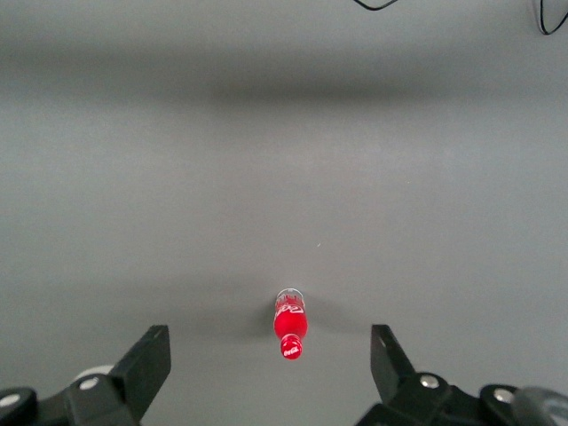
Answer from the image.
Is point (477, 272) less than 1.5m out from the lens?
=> Yes
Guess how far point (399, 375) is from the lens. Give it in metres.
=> Around 0.105m
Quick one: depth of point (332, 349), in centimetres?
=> Around 64.3cm
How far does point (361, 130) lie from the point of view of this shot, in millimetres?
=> Around 611mm
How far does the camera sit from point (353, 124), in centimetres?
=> Around 61.0cm
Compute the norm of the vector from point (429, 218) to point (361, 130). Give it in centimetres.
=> Around 19.5cm
